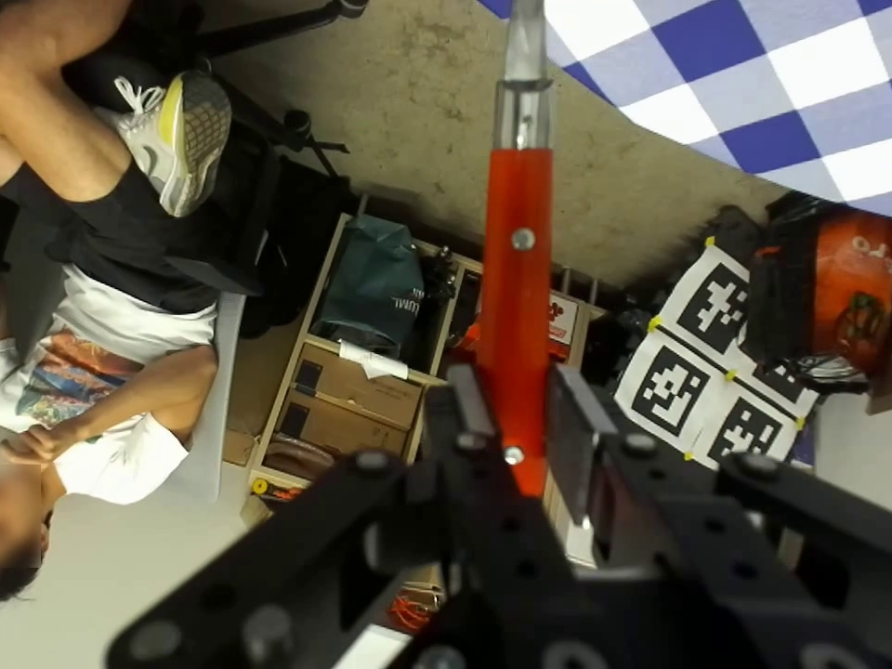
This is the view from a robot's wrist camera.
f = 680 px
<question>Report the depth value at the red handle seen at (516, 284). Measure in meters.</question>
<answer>approximately 0.155 meters</answer>
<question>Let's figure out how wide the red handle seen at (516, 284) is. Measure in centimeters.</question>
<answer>approximately 1.6 centimeters</answer>
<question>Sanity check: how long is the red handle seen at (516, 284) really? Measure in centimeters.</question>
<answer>approximately 6.8 centimeters</answer>
